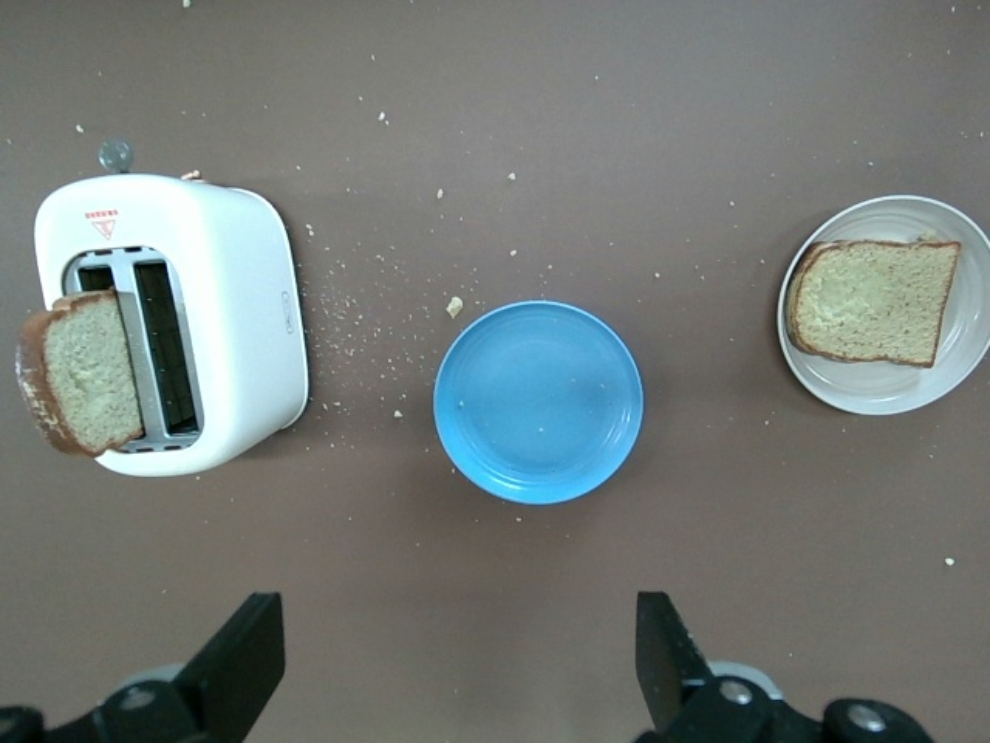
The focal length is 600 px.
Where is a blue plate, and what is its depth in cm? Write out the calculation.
Pixel: (540, 400)
Edge pixels: (465, 329), (612, 476)
Size in pixels = sqrt((612 - 465)^2 + (476 - 329)^2) = 208 px
Physical size ≈ 19.9 cm
Distance = focal length * physical size / size in pixels = 600 * 19.9 / 208 = 57.4 cm
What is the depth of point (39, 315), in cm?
37.8
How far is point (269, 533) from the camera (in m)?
0.634
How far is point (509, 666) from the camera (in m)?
0.651
